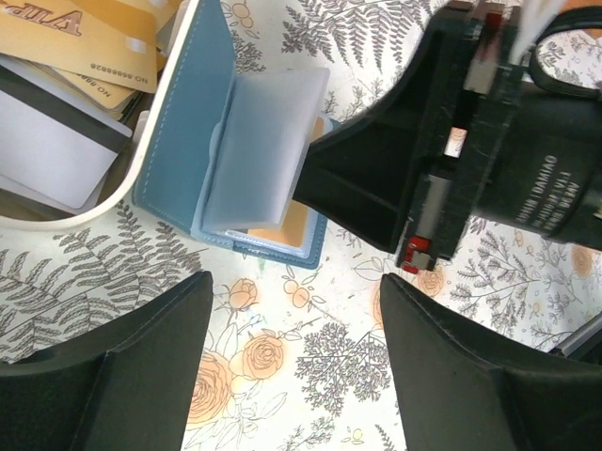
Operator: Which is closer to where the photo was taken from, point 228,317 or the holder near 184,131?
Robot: The nearer one is the holder near 184,131.
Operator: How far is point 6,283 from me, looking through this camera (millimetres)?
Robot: About 184mm from the camera.
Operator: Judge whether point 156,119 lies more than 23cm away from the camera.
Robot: no
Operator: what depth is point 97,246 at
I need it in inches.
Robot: Depth: 8.0in.
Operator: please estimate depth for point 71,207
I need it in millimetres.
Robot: Maybe 154mm.
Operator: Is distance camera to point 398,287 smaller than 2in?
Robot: no
